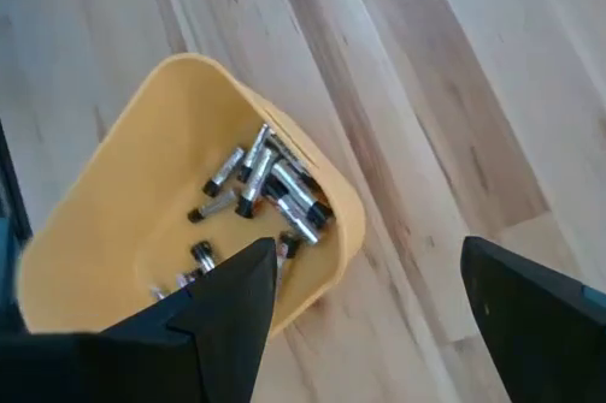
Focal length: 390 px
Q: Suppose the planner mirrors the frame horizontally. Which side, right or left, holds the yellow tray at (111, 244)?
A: right
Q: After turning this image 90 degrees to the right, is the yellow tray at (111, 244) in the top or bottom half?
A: top
